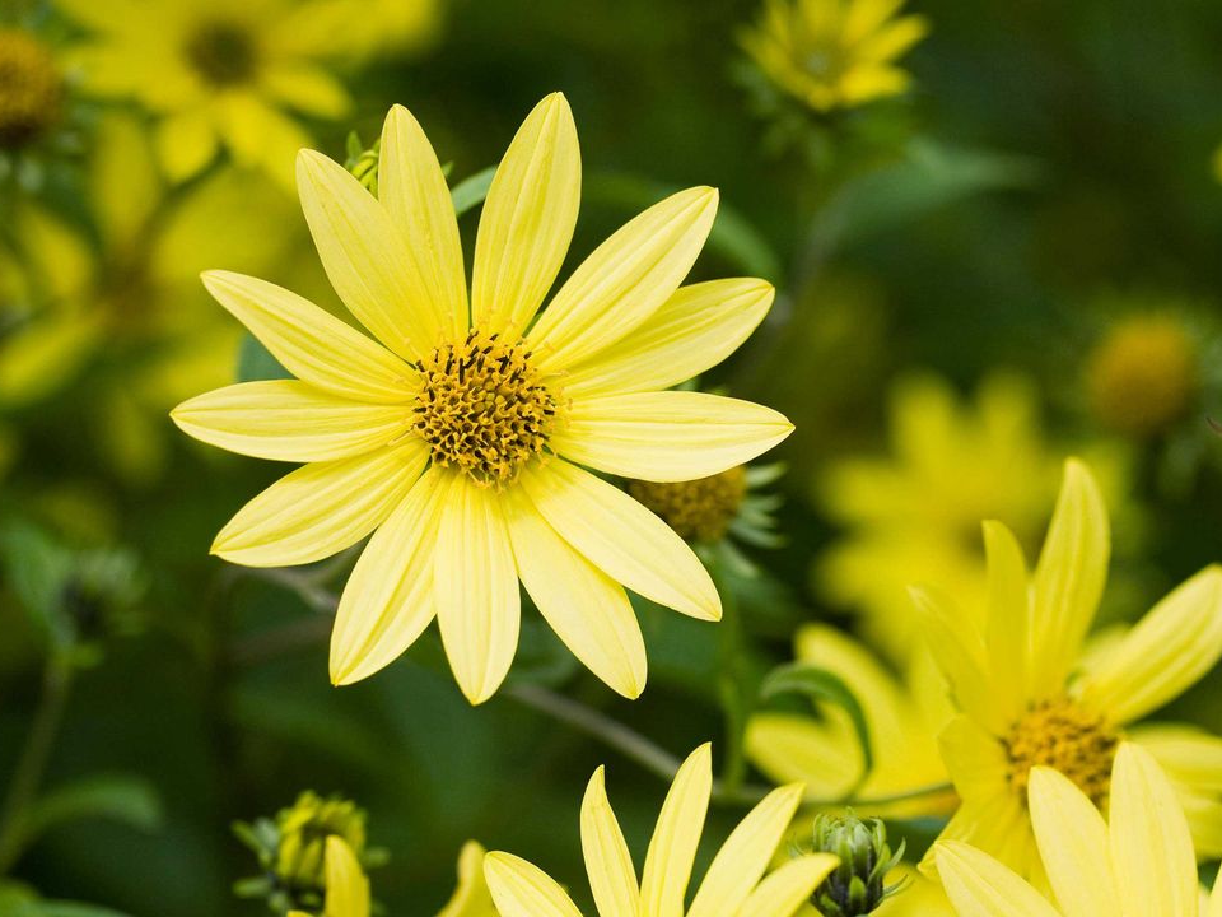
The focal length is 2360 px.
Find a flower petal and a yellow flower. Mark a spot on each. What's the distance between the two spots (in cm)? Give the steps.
Flower petal: pixel (666, 434), depth ≈ 28.8 cm
Yellow flower: pixel (485, 408), depth ≈ 29.3 cm
Difference in the image plane ≈ 2.3 cm
Depth difference = 29.3 − 28.8 = 0.5 cm
Distance = √(difference in the image plane² + depth difference²) = √(2.3² + 0.5²) = 2.4 cm
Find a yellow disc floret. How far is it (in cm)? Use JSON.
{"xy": [484, 406], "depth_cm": 29.3}
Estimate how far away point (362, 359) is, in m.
0.290
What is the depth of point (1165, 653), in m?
0.320
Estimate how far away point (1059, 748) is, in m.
0.309
